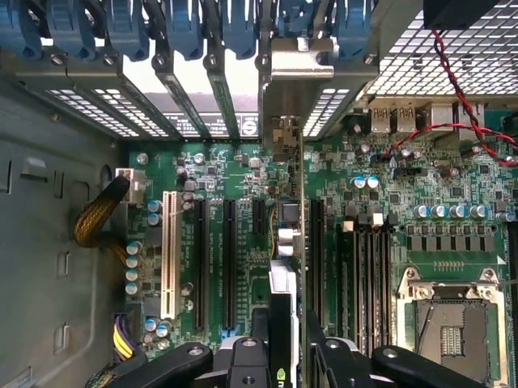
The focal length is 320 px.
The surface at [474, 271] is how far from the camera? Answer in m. roughly 0.226 m
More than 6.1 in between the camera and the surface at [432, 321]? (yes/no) yes
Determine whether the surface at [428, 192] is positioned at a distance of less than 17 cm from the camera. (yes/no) no
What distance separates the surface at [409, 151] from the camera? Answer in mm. roughly 222 mm
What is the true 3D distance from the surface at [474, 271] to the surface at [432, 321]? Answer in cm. roughly 4.7 cm
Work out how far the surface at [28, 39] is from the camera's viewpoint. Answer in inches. roughly 4.5 in
